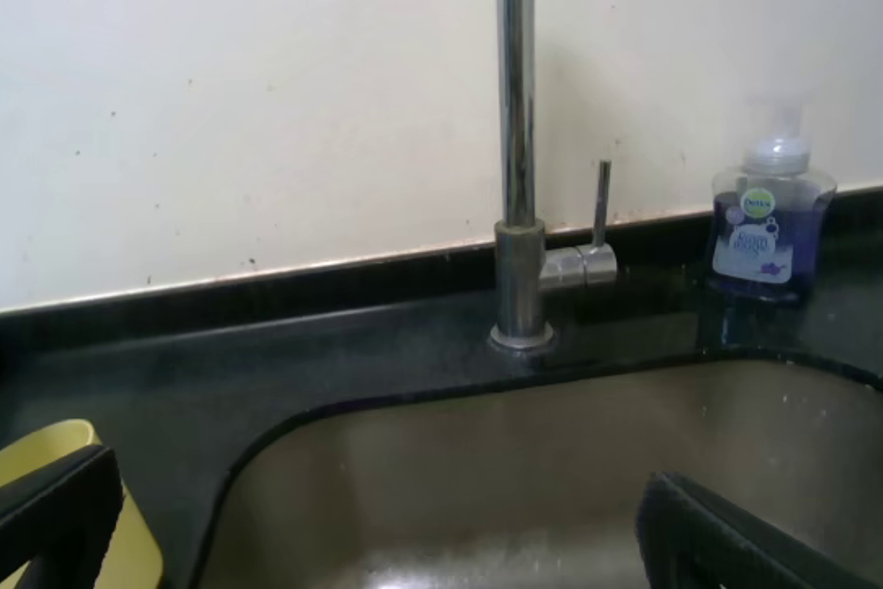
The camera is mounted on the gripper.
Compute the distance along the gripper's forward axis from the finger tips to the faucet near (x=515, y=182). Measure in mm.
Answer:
306 millimeters
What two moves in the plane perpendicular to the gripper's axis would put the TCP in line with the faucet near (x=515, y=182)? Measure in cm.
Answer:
9.1 centimeters right and 3.0 centimeters down
